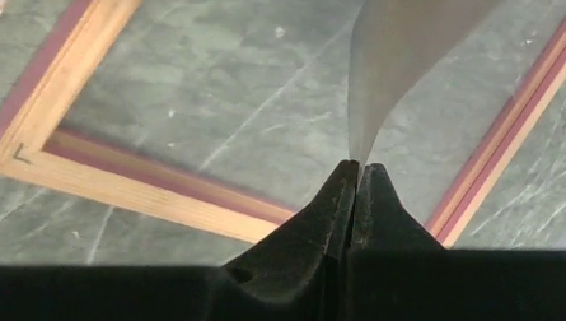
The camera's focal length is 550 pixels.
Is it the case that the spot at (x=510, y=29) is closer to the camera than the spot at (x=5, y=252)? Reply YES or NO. NO
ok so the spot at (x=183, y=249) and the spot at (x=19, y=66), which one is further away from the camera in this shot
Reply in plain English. Measured from the camera, the farther of the spot at (x=183, y=249) and the spot at (x=19, y=66) is the spot at (x=183, y=249).
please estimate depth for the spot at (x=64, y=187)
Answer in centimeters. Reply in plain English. The spot at (x=64, y=187) is at a depth of 25.6 cm.
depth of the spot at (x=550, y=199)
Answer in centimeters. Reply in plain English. Relative to the camera, the spot at (x=550, y=199) sits at a depth of 55.0 cm.
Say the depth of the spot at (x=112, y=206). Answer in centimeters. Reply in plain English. In camera coordinates, the spot at (x=112, y=206) has a depth of 29.7 cm.
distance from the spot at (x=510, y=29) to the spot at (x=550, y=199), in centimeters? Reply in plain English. The spot at (x=550, y=199) lies at a distance from the spot at (x=510, y=29) of about 24.4 cm.
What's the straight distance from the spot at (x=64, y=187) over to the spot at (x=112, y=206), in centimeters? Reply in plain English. The real-world distance between the spot at (x=64, y=187) and the spot at (x=112, y=206) is approximately 4.4 cm.
